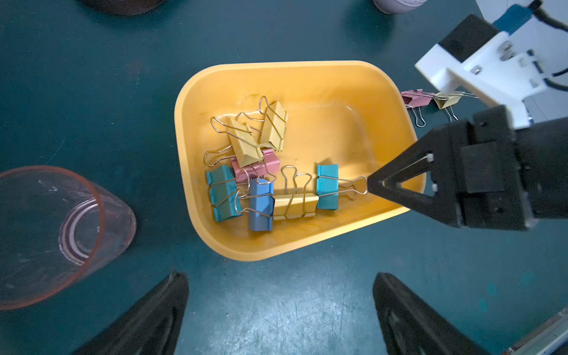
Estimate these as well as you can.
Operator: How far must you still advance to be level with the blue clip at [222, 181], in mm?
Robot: It's 112 mm.
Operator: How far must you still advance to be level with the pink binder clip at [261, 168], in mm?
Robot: It's 132 mm.
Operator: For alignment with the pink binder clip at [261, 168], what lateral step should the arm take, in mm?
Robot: 21 mm to the left.
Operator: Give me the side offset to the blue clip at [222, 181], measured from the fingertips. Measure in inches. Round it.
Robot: Should be 2 in to the left.
